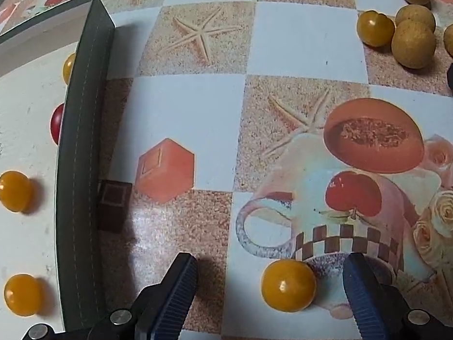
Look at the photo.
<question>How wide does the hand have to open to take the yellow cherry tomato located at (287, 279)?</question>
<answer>0.021 m</answer>
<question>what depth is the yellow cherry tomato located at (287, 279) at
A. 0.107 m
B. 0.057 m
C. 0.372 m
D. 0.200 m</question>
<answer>A</answer>
